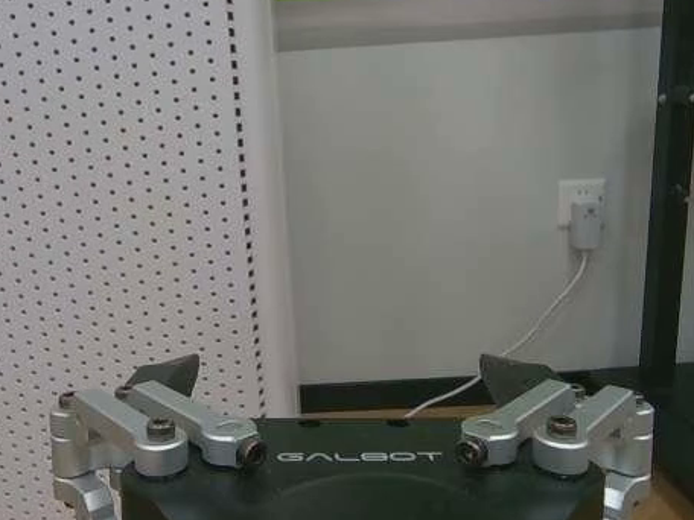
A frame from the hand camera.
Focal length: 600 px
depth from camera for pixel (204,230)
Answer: It's roughly 54.8 centimeters from the lens.
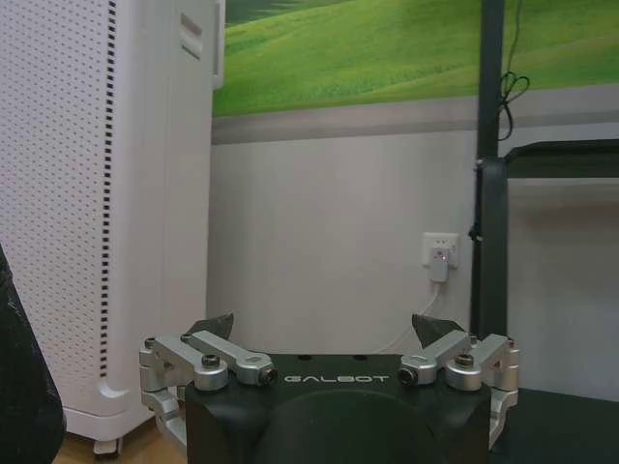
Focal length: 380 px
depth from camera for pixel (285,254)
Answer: It's roughly 109.0 centimeters from the lens.
